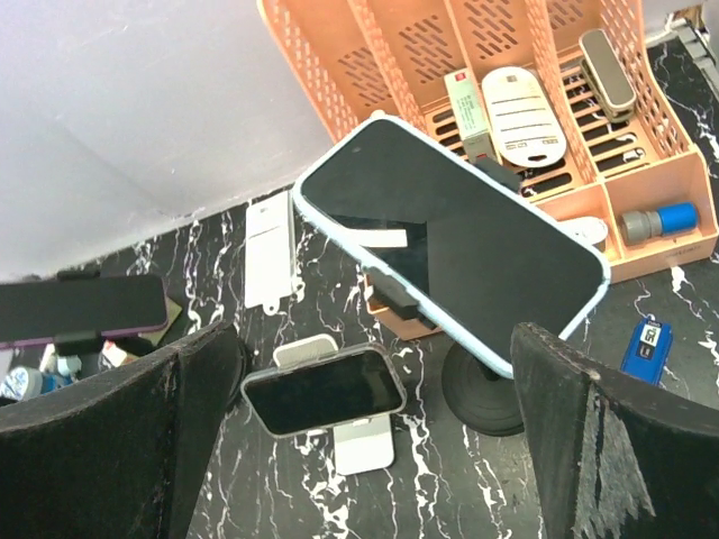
Query: Report the distance the black phone at (30, 311) lies ahead of the fingertips along the gripper's heading. [centimeters] Just the number.
Result: 17
Query: Report the distance the small white stand at (362, 437) lies ahead of the fingertips along the gripper's heading. [centimeters] Just the number.
Result: 12
Query: how much left or right till im lined up with the black phone at (30, 311)
[centimeters]
Result: left by 31
Query: Does reaching the small white stand at (362, 437) mean moving the hand left or right?
Result: left
